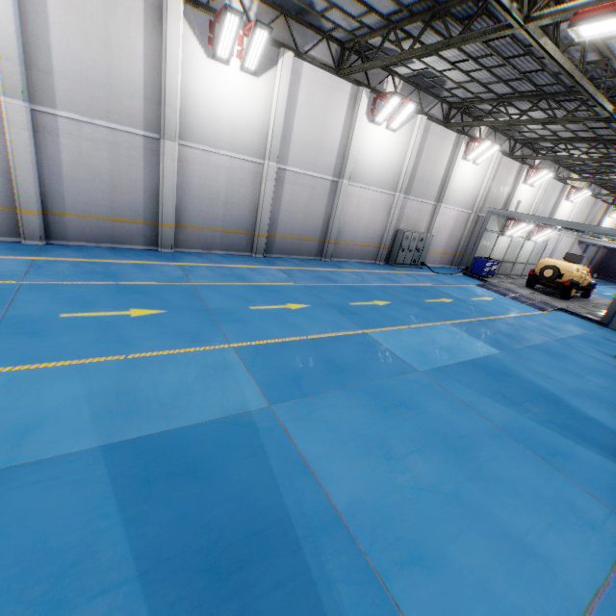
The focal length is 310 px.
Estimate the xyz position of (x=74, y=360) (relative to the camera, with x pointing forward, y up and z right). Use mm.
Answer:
(5352, -911, -4055)

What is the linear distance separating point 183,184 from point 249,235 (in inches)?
134

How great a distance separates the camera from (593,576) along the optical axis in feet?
12.1

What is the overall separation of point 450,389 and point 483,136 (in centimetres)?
1920

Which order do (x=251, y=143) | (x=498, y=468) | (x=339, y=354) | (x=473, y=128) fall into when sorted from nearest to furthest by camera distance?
(x=498, y=468), (x=339, y=354), (x=251, y=143), (x=473, y=128)

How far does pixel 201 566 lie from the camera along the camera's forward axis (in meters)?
3.00

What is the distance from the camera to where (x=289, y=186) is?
46.1ft

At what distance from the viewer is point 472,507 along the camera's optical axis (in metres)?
4.22

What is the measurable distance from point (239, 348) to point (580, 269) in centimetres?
2261

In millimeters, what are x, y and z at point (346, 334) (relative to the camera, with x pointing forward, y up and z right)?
(8547, -734, 1055)

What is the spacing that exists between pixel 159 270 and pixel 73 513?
8.16m

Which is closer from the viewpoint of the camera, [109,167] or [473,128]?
[109,167]

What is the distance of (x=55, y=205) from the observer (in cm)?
1017

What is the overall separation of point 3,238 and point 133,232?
367 cm

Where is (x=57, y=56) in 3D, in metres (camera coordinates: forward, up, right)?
(8.84, 7.23, -7.20)

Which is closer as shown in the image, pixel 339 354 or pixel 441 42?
pixel 339 354

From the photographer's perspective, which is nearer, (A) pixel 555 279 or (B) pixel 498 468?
(B) pixel 498 468

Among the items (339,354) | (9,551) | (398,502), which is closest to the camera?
(9,551)

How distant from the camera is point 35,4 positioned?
27.1 ft

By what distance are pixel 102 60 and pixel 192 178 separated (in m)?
4.01

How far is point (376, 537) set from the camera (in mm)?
3590

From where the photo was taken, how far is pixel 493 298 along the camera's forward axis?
1630cm

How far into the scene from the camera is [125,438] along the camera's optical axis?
4133mm
